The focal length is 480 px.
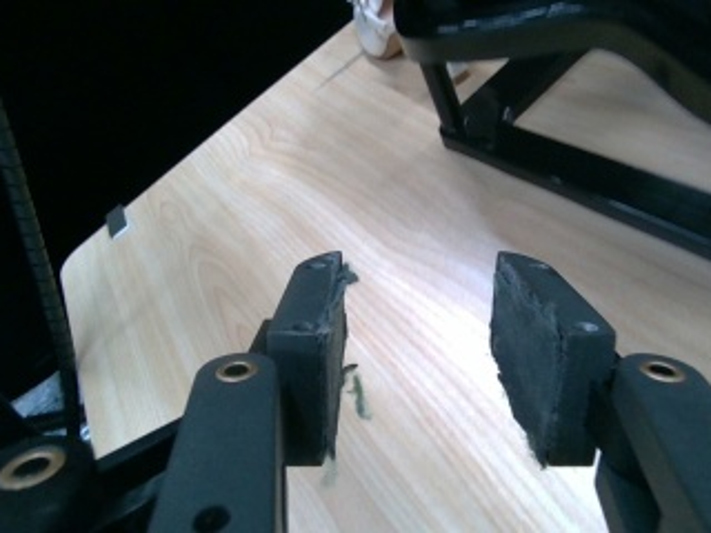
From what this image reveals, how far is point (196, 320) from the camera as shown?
14.09 inches

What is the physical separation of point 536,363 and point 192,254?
1.210 feet

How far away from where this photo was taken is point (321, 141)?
421 millimetres

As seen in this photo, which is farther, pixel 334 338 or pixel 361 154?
pixel 361 154

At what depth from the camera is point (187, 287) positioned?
0.386 metres

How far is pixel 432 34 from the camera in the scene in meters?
0.233

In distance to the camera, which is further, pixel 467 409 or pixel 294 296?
pixel 467 409

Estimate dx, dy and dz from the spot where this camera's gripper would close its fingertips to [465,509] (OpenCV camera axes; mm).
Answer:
(32, 98, 92)

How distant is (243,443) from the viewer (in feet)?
0.186

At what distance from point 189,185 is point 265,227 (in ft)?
0.462

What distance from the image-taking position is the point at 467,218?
296 millimetres

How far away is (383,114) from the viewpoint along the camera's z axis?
0.403 meters

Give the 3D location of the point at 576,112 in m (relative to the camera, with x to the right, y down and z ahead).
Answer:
(0.144, -0.100, 0.306)

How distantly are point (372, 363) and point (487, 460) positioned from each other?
0.082 metres

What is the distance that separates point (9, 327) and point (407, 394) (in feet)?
4.095

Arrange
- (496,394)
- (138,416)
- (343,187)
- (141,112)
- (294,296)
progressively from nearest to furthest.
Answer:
(294,296) → (496,394) → (138,416) → (343,187) → (141,112)

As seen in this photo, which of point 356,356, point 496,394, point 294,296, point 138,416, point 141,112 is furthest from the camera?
point 141,112

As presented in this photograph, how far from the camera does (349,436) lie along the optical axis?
24.8 centimetres

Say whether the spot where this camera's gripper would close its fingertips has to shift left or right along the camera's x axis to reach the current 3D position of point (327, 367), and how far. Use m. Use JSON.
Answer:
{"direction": "left", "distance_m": 0.019}

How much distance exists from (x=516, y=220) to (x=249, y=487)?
0.256m

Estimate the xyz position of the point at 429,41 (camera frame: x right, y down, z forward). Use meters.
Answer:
(0.037, -0.110, 0.234)

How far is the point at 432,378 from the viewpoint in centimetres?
24.6

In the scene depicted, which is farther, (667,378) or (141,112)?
(141,112)

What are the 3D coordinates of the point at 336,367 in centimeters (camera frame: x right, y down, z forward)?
(-0.3, 1.8, 8.5)

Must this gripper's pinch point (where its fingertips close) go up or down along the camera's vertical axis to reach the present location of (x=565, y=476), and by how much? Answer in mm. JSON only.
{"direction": "down", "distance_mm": 80}

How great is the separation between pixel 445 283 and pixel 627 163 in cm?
12.4

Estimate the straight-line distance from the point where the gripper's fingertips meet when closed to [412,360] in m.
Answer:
0.152
